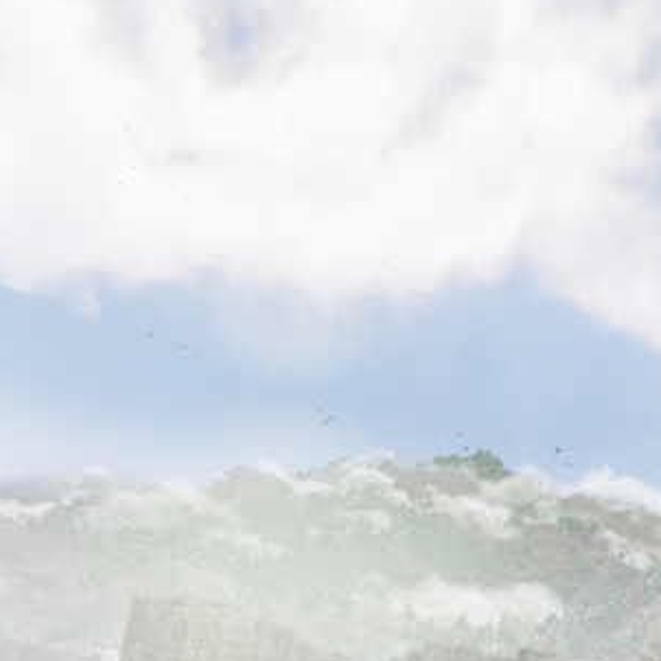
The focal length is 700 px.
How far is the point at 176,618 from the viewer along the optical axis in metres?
29.0

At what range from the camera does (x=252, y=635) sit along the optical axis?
2629cm

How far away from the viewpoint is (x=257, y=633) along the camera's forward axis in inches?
1033

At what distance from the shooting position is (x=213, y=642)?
26.7m

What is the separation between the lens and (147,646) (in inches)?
1147

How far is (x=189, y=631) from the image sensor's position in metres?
28.2

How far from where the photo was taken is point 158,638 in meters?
29.0
